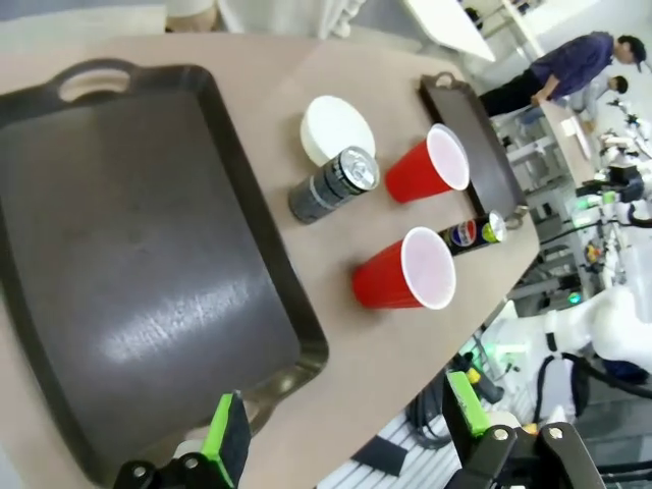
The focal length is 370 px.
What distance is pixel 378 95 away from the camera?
0.644 m

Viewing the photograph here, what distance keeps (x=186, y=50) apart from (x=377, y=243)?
0.380m

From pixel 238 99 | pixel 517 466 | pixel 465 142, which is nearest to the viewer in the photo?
pixel 517 466

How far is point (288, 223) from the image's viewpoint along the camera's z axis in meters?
0.444

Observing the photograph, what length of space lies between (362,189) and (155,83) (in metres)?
0.268

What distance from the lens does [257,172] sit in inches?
17.14

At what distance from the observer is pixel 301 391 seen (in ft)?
1.285

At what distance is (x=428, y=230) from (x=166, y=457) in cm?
38.1

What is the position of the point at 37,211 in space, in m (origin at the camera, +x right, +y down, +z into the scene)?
(-0.267, -0.036, 0.267)

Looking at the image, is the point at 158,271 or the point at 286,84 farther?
the point at 286,84

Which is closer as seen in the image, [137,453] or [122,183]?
[137,453]

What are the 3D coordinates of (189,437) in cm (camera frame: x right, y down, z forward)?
(-12.8, 17.7, 30.3)

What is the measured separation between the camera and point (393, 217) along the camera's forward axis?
569 millimetres

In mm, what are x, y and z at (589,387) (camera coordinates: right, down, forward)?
(1891, 986, 2040)

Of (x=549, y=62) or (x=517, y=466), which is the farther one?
(x=549, y=62)

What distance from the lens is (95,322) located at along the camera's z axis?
28.1 cm

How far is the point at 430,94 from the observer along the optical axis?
28.40 inches

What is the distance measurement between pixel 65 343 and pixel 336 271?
32.5 centimetres

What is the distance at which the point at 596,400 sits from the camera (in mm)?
2779

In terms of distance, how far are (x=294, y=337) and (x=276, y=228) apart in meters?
0.123

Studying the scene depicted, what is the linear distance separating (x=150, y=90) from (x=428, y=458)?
80.8 centimetres

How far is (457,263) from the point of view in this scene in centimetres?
65.1

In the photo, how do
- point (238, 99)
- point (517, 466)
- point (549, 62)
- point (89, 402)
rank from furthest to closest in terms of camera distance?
point (549, 62)
point (238, 99)
point (89, 402)
point (517, 466)
